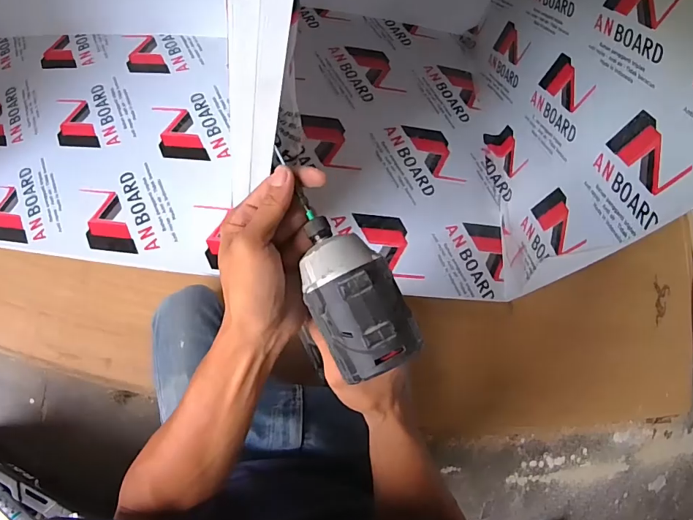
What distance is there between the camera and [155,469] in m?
0.33

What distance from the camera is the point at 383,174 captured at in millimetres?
889

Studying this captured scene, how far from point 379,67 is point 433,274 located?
48.2cm

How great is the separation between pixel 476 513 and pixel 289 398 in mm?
571

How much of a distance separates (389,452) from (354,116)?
2.339ft

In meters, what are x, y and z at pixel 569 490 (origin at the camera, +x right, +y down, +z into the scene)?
(0.560, 0.554, 0.896)

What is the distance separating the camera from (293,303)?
0.33 meters

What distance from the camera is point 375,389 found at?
0.35 meters

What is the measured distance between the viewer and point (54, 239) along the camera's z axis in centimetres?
71.2

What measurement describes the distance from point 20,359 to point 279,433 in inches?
23.06

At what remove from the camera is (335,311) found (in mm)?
301

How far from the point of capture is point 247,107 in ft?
1.03

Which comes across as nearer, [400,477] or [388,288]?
[388,288]

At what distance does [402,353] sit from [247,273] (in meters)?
0.12

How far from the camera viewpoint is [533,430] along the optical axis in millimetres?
930

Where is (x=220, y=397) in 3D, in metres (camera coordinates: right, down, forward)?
(-0.095, 0.109, 0.334)

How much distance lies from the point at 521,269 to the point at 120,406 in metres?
0.81

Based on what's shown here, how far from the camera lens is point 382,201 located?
874 mm

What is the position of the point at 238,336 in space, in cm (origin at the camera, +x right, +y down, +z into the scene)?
(-7.7, 5.7, 32.1)
